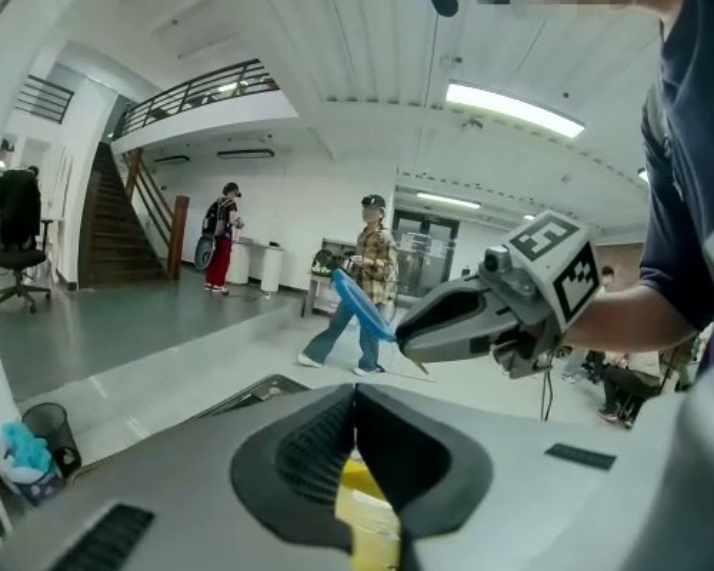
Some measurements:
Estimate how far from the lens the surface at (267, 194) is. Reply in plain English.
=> The surface at (267, 194) is at a depth of 356 centimeters.
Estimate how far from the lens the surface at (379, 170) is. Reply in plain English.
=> The surface at (379, 170) is at a depth of 333 centimeters.
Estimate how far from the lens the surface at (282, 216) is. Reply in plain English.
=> The surface at (282, 216) is at a depth of 356 centimeters.
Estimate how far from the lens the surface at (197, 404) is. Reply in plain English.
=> The surface at (197, 404) is at a depth of 111 centimeters.
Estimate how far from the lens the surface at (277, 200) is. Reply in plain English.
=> The surface at (277, 200) is at a depth of 354 centimeters.
